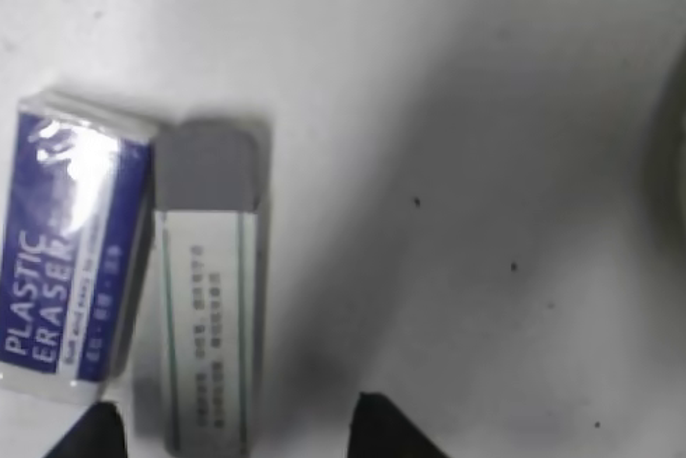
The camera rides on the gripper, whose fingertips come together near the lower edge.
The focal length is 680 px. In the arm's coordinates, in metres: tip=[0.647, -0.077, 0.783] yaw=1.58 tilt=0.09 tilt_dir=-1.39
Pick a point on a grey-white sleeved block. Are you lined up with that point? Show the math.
Grey-white sleeved block: at (210, 324)
Spot straight below the gripper: (238, 454)
Error right in the picture ≈ -0.004 m
Error up in the picture ≈ 0.029 m
Picture right, in the arm's axes = (cos(yaw), sin(yaw)) = (cos(1.58), sin(1.58)) = (-0.009, 1.000)
Picture up, in the arm's axes = (-sin(yaw), cos(yaw)) = (-1.000, -0.009)
Move = error right * picture right + error up * picture up = -0.004 * (-0.009, 1.000) + 0.029 * (-1.000, -0.009) = (-0.029, -0.004) m
Goal = tip + move = (0.647, -0.077) + (-0.029, -0.004) = (0.618, -0.081) m
Distance to move = sqrt((-0.029)^2 + (-0.004)^2) = 0.029 m
Lined up (within 0.02 m)? 0.029 >= 0.02, so no
